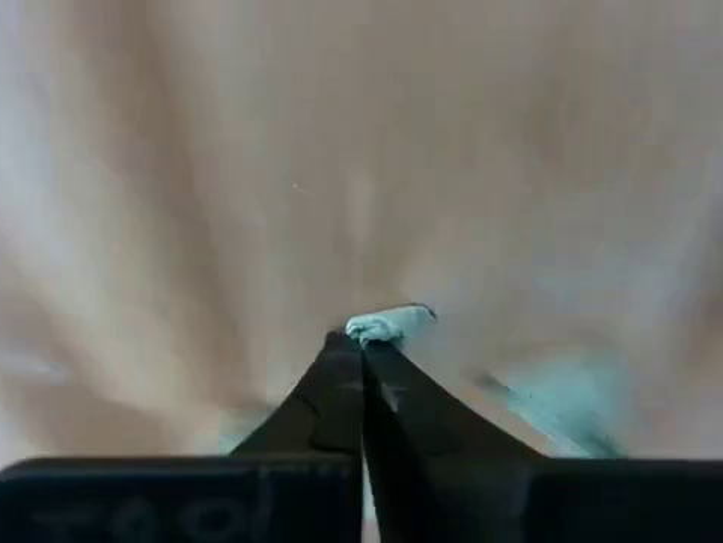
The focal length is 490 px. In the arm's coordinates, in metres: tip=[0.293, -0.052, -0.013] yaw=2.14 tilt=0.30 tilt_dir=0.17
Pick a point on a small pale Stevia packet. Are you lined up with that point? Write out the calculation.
Small pale Stevia packet: pixel (387, 322)
Where the gripper would land: (363, 361)
Error right in the picture: about 0.004 m
Error up in the picture: about 0.019 m
Picture right, in the arm's axes = (cos(yaw), sin(yaw)) = (cos(2.14), sin(2.14)) = (-0.539, 0.842)
Picture up, in the arm's axes = (-sin(yaw), cos(yaw)) = (-0.842, -0.539)
Move = error right * picture right + error up * picture up = 0.004 * (-0.539, 0.842) + 0.019 * (-0.842, -0.539) = (-0.018, -0.007) m
Goal = tip + move = (0.293, -0.052) + (-0.018, -0.007) = (0.275, -0.059) m
Distance to move = sqrt((-0.018)^2 + (-0.007)^2) = 0.019 m
Lined up (within 0.02 m)? 0.019 < 0.02, so yes
